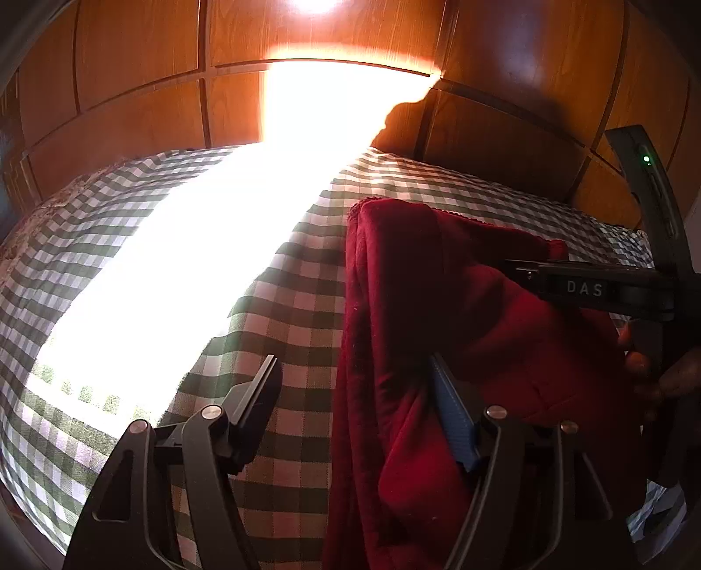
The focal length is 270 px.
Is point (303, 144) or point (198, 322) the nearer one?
point (198, 322)

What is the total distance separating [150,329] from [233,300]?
8.0cm

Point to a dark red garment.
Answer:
(416, 285)

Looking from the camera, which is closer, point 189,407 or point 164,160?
point 189,407

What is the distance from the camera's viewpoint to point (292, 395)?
158 millimetres

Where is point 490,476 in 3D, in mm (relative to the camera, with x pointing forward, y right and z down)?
(47, 35, 46)

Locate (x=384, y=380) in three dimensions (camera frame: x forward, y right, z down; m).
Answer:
(0.120, 0.018, 0.042)

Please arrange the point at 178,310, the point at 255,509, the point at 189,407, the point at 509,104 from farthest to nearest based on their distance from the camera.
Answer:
the point at 509,104 → the point at 178,310 → the point at 189,407 → the point at 255,509

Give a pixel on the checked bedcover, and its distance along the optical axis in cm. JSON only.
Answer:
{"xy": [272, 316], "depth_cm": 19.4}

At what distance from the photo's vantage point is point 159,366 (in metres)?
0.159

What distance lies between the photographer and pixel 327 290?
0.707ft

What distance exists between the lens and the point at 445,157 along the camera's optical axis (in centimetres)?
46.4

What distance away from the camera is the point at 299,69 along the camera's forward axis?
1.160 feet

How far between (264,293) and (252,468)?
0.432 ft

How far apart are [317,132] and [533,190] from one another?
494mm

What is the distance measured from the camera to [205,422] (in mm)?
67

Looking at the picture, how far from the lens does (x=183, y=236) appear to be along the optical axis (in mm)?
249

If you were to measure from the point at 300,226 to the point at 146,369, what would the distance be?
0.202 meters

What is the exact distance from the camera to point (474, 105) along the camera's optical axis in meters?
0.372
